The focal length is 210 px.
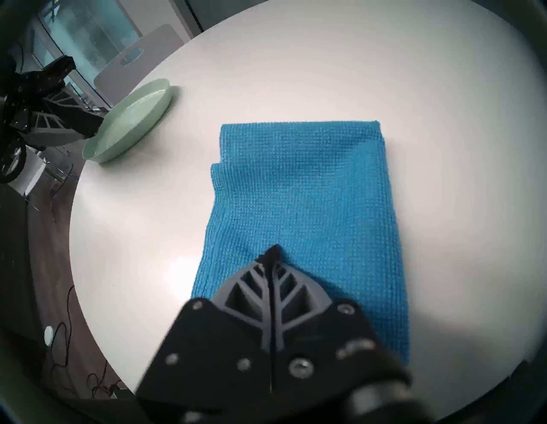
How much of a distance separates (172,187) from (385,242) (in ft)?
0.59

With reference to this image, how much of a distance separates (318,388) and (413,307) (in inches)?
2.99

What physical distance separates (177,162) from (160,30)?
1028mm

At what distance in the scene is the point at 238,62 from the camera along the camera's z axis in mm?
297

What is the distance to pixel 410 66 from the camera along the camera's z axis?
0.17 meters

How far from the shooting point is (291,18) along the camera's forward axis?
34.7cm

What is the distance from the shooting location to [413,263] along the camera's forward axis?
0.326ft

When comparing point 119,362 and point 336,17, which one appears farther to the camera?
point 336,17

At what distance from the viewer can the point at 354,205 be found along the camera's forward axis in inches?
4.43

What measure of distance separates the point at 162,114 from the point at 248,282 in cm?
29.4

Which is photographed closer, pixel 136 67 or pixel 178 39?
pixel 136 67

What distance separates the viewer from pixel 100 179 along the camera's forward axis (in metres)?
0.26

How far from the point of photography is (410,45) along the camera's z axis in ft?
0.64

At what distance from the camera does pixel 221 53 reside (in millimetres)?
347

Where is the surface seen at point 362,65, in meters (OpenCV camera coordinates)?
(0.095, -0.147, 0.197)

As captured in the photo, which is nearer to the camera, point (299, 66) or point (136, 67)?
point (299, 66)

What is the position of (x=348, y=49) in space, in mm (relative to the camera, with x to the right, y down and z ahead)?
(92, -187, 222)

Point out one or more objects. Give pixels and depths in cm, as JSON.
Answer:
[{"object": "mint-green plate", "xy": [132, 118], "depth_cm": 32.7}]
